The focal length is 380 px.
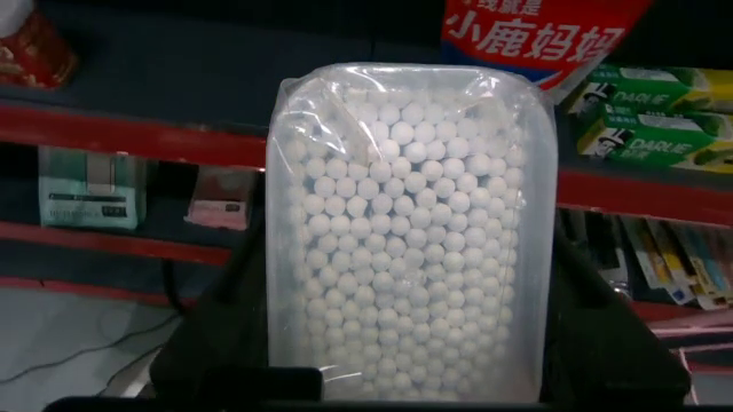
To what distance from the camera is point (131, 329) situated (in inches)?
45.39

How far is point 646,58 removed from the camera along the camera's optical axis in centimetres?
38.8

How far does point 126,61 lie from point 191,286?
0.84 metres

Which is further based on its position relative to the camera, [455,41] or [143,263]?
[143,263]

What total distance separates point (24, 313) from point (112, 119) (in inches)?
47.42

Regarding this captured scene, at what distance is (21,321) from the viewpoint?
1147mm

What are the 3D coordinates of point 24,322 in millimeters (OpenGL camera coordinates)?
(-1048, -359, -1146)

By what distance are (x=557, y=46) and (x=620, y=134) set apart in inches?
4.46

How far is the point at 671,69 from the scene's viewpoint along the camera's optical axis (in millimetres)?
374

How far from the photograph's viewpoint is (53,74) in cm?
35.8

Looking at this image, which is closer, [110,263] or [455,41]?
[455,41]

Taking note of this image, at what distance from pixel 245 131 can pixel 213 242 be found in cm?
45.1

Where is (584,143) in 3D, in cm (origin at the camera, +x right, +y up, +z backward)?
(21.2, 6.0, -36.4)

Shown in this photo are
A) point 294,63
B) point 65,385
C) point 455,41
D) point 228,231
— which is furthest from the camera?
point 65,385

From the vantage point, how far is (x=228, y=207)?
0.74m

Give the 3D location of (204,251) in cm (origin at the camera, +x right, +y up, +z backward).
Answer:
(-32.4, -9.2, -75.1)

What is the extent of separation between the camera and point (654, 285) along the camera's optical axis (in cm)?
73.2

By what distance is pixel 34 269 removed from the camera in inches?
43.69

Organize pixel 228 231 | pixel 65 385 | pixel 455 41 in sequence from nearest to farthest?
pixel 455 41
pixel 228 231
pixel 65 385

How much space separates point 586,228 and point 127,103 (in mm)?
791

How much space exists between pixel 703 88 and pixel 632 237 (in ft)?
1.57

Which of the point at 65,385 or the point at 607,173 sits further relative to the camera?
the point at 65,385

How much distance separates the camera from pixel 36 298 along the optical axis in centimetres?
117.1
